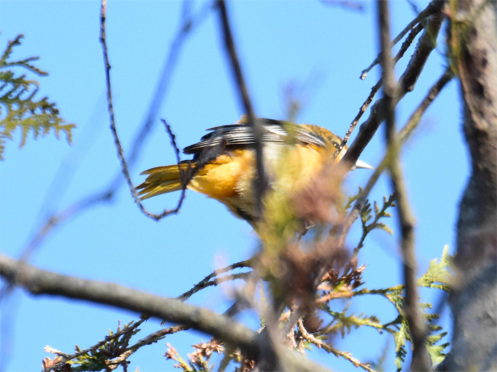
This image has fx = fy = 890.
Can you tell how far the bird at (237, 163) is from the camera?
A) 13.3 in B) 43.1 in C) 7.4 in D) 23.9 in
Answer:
D
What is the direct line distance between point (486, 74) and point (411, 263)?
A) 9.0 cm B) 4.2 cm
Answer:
A
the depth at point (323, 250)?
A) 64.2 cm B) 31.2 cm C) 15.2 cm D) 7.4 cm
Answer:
B
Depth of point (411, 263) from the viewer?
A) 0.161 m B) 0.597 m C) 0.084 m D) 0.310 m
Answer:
D
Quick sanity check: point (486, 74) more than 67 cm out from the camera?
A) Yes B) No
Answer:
B
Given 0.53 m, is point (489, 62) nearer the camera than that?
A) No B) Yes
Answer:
B
